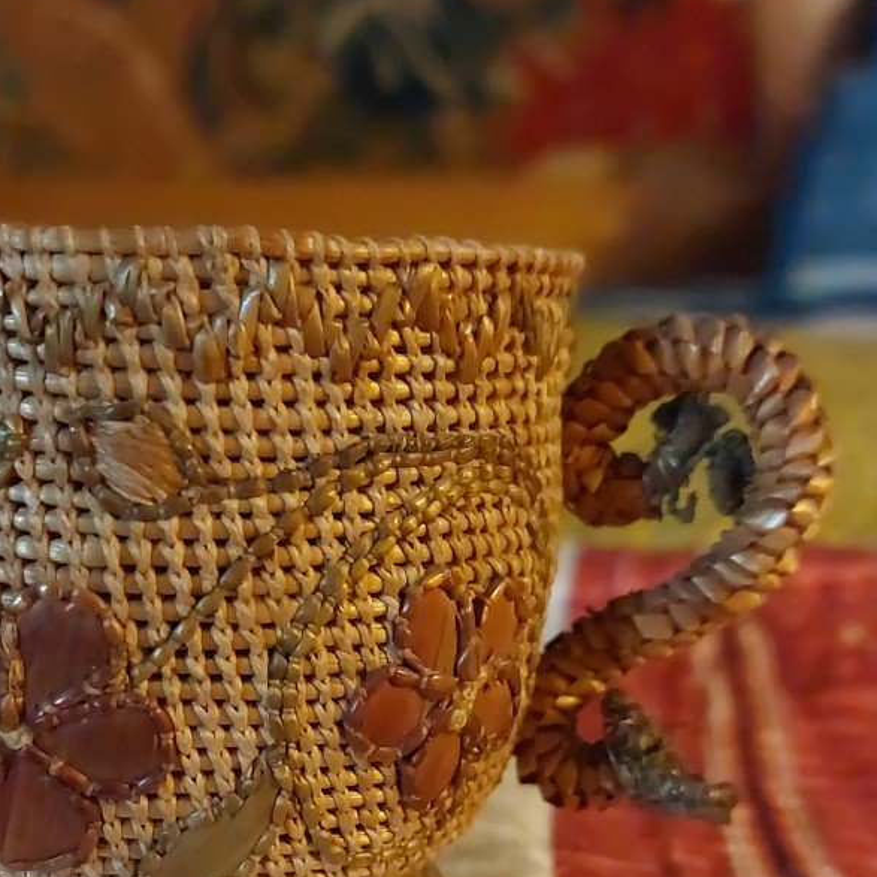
Q1. How far away from the viewer does the cup rim sit? Use cm.
A1. 20.0 centimeters

Q2. State how much farther from the camera the wicker cup handle located at [653, 486] is than the woven straw cup located at [229, 583]. Use cm.
A2. 3.3 centimeters

Q3. What distance separates the woven straw cup located at [229, 583] from the cup rim located at [162, 244]? Use cm.
A3. 3.3 centimeters

Q4. What depth does the camera see point [314, 299] at? Use cm.
A4. 20.4 centimeters

Q5. Please verify whether the lens is less than 50 centimeters from point [396, 271]. Answer yes or no.
A5. yes

Q6. I need the actual distance from the wicker cup handle located at [653, 486] to point [314, 299], not the on-screen one. Use cm.
A6. 5.6 centimeters

